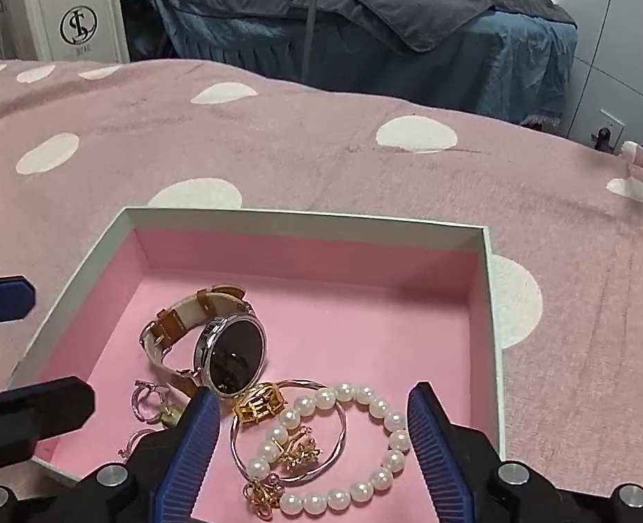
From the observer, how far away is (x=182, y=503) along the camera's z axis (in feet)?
0.24

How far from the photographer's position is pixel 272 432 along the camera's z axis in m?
0.17

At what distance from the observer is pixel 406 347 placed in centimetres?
20.5

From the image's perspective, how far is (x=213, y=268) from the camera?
24.6 cm

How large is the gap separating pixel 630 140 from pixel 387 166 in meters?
1.11

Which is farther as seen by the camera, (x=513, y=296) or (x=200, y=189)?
(x=200, y=189)

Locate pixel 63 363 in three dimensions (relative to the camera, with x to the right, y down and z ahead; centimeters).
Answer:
(-12.8, 4.9, 18.0)

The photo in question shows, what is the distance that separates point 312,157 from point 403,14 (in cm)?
52.0

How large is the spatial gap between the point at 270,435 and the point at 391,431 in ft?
0.17

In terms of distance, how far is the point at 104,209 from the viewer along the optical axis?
28.9 cm

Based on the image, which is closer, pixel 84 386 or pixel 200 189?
pixel 84 386

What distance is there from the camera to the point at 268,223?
0.713 feet

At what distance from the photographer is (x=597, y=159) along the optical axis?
0.33 metres

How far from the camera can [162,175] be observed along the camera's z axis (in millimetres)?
316

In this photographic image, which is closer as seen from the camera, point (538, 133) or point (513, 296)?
point (513, 296)

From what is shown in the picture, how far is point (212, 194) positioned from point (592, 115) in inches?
48.30

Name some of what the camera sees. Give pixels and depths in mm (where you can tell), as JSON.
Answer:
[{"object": "watch", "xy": [212, 342], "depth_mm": 172}, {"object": "pearl bracelet", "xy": [372, 453]}]

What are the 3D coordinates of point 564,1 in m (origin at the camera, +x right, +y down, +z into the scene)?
(0.710, -0.772, 0.929)
